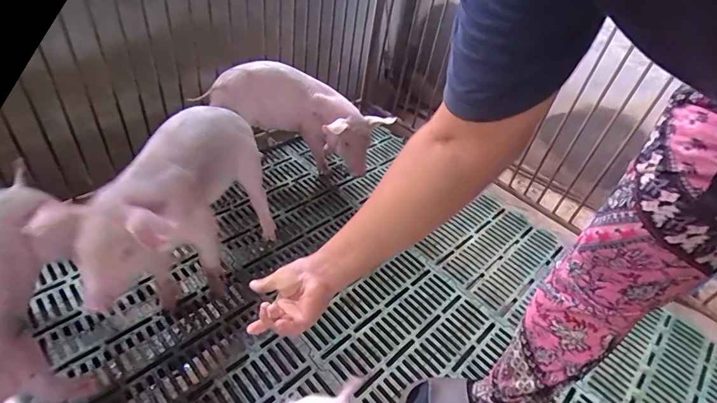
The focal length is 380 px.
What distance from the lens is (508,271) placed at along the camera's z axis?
3.471 ft

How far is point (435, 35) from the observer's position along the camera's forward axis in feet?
4.005

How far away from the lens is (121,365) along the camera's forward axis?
80.8cm

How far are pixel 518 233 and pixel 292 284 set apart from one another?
878 millimetres

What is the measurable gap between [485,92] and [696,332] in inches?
43.13

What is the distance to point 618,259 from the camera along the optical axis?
45.8 cm

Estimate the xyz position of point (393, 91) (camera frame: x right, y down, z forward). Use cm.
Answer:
(14.8, -46.9, 163.6)

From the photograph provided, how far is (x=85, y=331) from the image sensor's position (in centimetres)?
83.4

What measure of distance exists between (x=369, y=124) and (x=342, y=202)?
25.1cm

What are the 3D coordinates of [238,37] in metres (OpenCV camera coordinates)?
(-0.313, -0.429, 1.000)

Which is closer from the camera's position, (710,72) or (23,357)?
(710,72)

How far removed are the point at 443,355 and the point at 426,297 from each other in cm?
15.0

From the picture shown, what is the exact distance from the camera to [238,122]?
0.971m

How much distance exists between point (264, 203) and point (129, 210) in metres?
0.439

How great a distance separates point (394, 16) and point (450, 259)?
843mm

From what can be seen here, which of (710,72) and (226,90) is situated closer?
(710,72)

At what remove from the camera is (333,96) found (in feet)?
3.497

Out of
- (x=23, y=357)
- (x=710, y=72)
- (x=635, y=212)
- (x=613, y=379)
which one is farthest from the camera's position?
(x=613, y=379)

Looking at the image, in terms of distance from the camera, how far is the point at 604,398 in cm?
82.1

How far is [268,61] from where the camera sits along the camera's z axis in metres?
1.096

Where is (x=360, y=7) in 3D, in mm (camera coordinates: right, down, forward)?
(5, -636, 1254)

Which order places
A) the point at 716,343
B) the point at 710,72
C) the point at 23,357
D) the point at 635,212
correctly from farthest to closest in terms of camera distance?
1. the point at 716,343
2. the point at 23,357
3. the point at 635,212
4. the point at 710,72

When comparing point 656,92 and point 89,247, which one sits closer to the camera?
point 656,92
